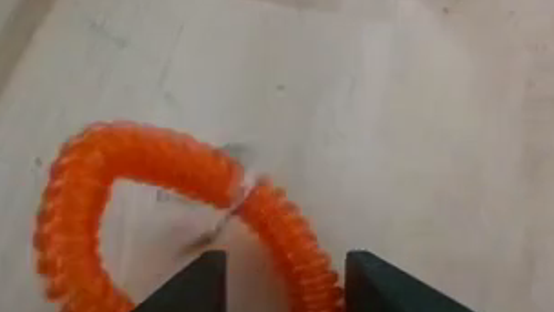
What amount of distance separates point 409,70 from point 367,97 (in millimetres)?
14

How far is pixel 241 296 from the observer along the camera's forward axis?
11.2 centimetres

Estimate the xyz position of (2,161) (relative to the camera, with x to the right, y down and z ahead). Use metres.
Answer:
(-0.060, 0.001, 0.125)

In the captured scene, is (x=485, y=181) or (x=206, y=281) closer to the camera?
(x=206, y=281)

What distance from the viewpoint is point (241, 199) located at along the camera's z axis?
114 mm

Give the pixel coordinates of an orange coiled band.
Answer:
(184,260)

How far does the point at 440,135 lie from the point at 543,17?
0.049 meters

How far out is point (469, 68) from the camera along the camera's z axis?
0.146 meters

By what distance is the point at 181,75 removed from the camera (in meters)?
0.140

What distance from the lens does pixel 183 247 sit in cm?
11.6

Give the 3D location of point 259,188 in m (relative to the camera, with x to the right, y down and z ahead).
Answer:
(-0.004, 0.006, 0.116)

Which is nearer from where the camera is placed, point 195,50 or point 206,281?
point 206,281

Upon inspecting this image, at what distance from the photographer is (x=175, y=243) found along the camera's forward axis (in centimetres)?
11.7

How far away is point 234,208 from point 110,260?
2.6cm

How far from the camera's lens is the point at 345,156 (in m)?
0.131

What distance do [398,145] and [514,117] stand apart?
2.9 cm

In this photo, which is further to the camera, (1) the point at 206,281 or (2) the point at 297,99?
(2) the point at 297,99

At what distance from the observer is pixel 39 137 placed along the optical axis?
0.128 meters
